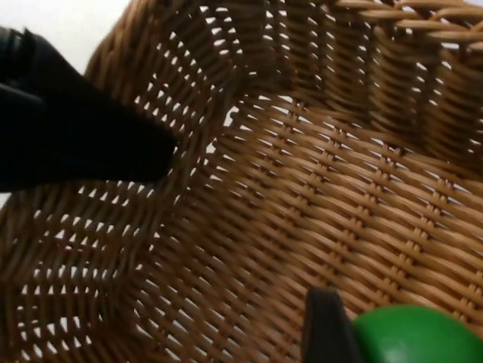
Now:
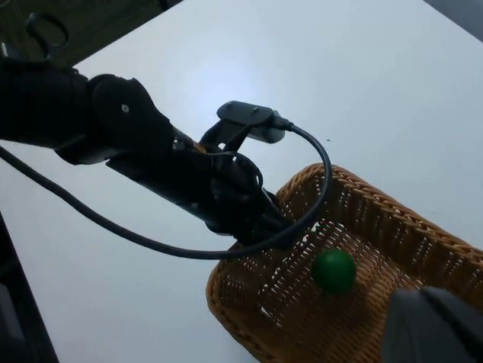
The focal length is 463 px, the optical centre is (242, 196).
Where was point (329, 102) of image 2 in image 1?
out of view
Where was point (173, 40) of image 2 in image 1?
out of view
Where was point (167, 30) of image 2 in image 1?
out of view
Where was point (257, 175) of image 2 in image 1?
moved
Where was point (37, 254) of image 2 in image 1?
out of view
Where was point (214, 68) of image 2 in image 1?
out of view
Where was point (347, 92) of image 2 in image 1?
out of view
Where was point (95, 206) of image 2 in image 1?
out of view
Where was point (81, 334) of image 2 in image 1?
out of view
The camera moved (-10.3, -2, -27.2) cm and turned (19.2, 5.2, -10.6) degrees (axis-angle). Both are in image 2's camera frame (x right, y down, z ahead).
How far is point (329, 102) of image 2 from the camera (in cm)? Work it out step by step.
In image 1: out of view, so can't triangulate
Estimated depth ~ 63.8 cm
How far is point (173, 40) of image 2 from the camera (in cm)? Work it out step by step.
In image 1: out of view, so can't triangulate
Estimated depth ~ 75.1 cm
